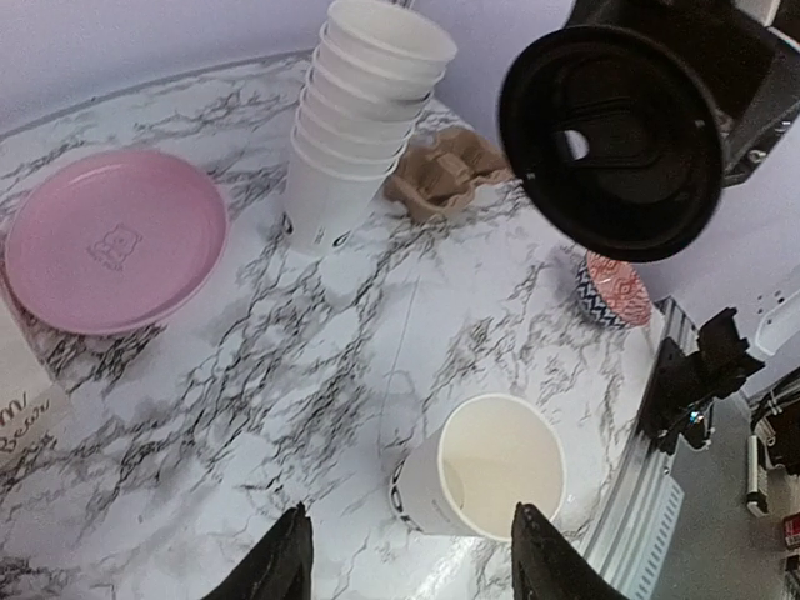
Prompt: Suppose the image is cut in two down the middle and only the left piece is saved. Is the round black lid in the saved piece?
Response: no

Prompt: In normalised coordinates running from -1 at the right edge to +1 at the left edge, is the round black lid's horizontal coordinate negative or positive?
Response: negative

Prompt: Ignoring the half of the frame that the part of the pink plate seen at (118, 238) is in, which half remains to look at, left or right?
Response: right

